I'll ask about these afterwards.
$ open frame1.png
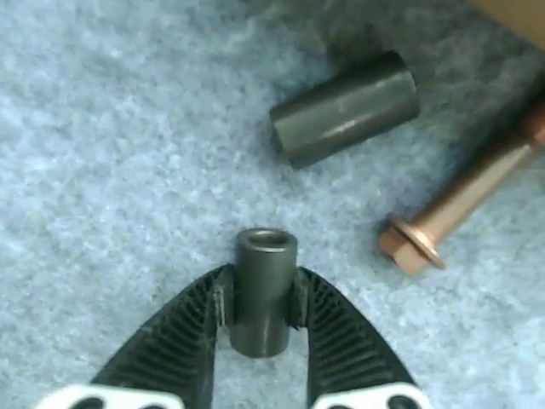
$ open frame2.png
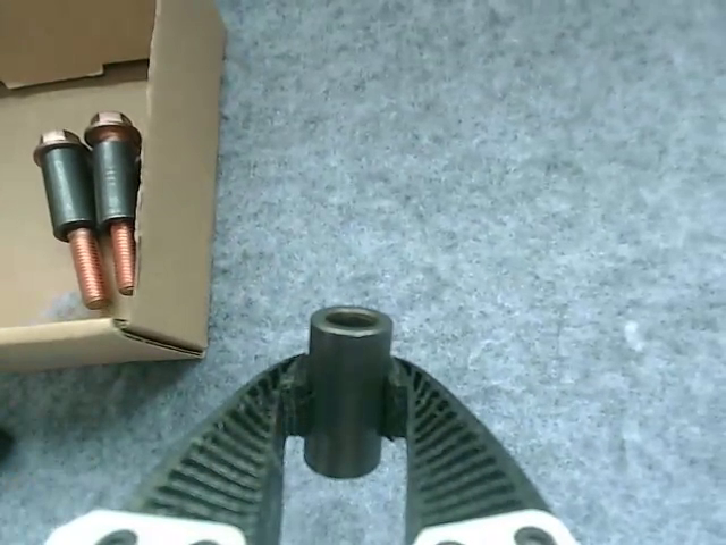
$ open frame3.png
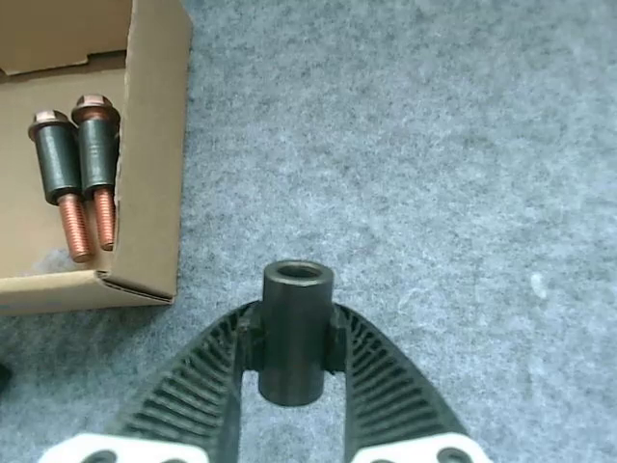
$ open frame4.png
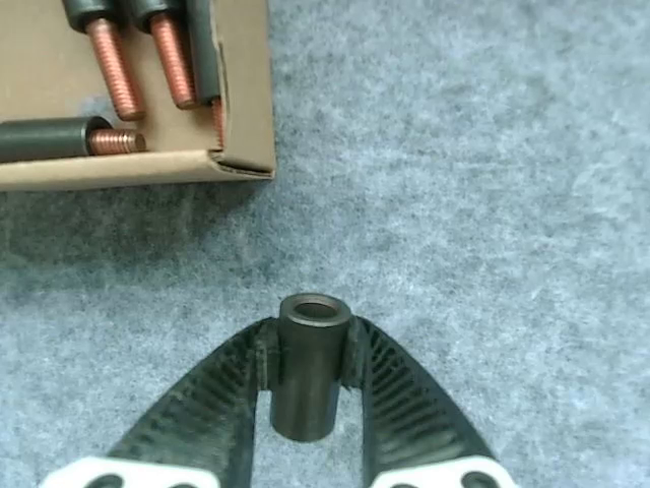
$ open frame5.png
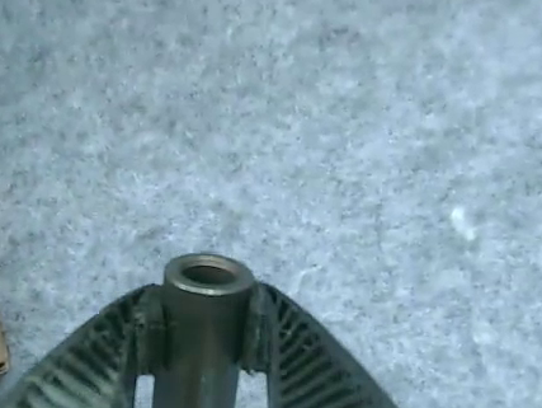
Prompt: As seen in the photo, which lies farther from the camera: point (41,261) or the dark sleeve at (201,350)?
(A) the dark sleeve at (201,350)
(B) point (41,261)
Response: (B) point (41,261)

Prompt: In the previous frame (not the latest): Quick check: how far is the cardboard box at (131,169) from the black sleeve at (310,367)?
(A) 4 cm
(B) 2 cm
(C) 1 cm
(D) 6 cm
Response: (D) 6 cm

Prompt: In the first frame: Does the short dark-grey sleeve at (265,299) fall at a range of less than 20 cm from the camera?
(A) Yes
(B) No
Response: (A) Yes

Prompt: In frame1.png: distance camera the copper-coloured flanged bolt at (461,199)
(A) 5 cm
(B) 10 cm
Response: (B) 10 cm

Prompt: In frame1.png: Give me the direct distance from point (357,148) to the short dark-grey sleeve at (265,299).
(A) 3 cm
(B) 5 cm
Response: (B) 5 cm

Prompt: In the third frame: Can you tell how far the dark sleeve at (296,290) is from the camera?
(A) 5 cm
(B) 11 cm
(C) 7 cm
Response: (B) 11 cm

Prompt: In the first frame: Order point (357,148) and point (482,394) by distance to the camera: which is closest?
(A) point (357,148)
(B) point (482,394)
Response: (A) point (357,148)

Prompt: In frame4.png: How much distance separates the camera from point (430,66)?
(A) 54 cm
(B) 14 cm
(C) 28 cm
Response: (B) 14 cm

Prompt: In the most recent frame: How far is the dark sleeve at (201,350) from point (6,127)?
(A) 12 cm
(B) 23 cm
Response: (A) 12 cm

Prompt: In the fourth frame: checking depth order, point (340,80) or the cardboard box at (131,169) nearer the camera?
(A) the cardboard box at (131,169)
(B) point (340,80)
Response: (A) the cardboard box at (131,169)

